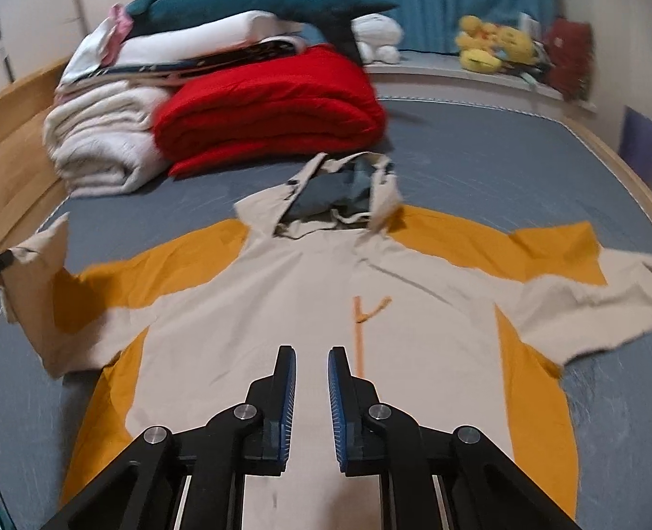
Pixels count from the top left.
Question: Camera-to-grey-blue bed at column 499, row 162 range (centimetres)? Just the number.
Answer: 60.4

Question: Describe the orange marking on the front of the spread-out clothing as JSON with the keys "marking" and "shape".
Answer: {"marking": "thin orange strip", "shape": "vertical line with a short branch to the right"}

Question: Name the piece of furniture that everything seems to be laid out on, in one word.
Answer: Bed

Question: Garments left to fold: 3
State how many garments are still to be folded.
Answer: There are 3 garments left to fold.

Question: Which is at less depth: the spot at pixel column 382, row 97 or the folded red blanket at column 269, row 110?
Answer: folded red blanket at column 269, row 110

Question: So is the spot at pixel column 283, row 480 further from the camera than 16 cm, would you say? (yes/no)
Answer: yes

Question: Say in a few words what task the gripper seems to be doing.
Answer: Folding a jacket

